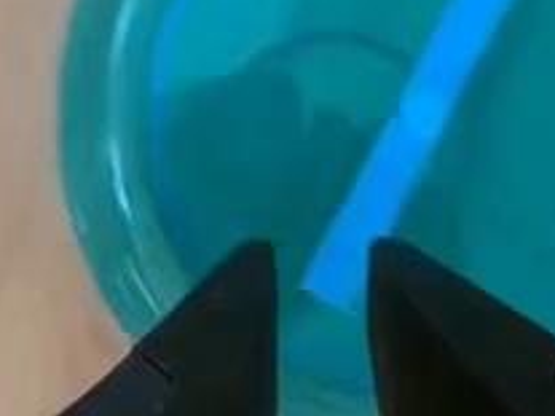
The picture puts the smaller cyan blue plate @ [446, 106] at a depth of 19.1 cm.
From where the picture was taken, the point at [422, 127] is about 19.1 cm away.
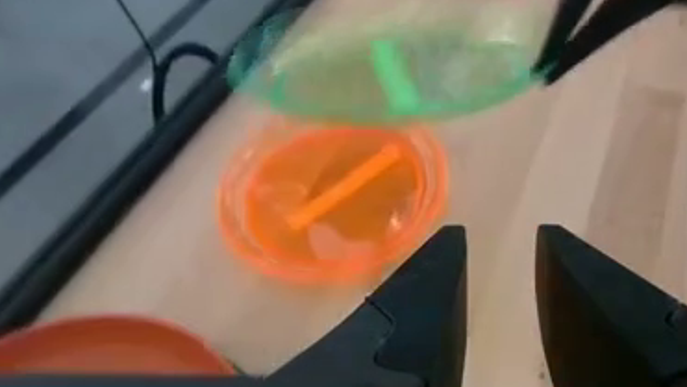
The picture puts the orange plate @ [334, 197] at a depth of 43.2 cm.
From where the picture was taken, the point at [115, 323] is about 33.0 cm away.
